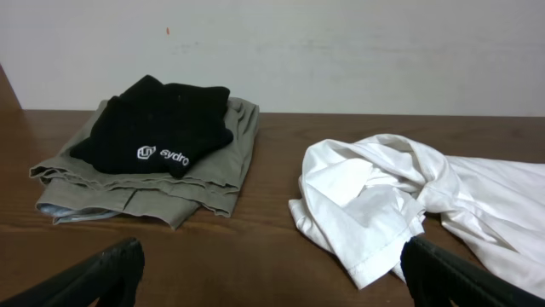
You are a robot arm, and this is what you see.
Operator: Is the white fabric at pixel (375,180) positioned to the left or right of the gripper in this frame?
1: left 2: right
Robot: 2
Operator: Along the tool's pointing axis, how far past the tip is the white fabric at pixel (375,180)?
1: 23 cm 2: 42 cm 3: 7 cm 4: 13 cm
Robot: 1
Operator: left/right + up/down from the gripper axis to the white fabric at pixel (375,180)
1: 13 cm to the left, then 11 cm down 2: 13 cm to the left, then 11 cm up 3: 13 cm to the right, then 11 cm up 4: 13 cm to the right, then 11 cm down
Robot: 4
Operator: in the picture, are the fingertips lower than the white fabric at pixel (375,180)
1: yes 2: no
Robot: 1
